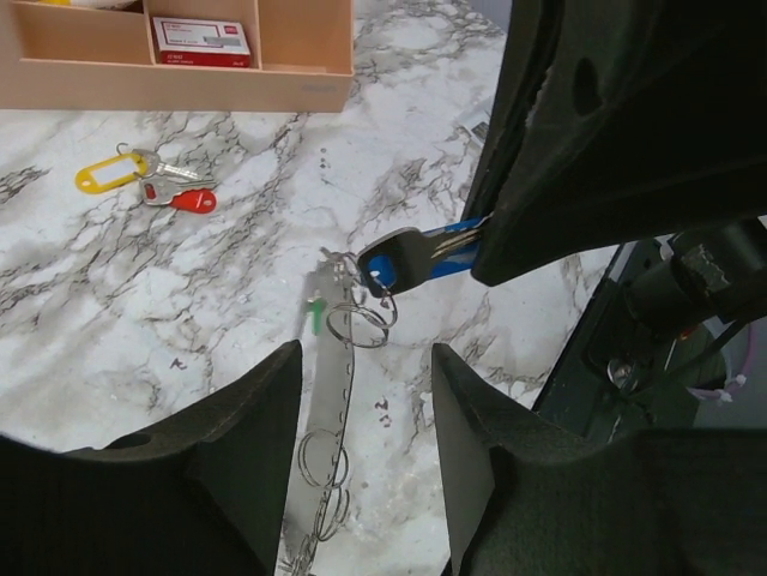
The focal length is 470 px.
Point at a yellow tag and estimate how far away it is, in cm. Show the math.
Pixel: (118, 171)
Edges: (78, 186), (145, 161)
Apparent span = √((145 - 78)² + (186 - 161)²) = 72 px
Physical span ≈ 4.8 cm
Distance = focal length · physical span / apparent span = 470 · 4.8 / 72 = 31.3 cm
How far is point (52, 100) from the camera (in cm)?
34.0
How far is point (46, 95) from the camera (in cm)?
33.5
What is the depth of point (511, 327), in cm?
39.6
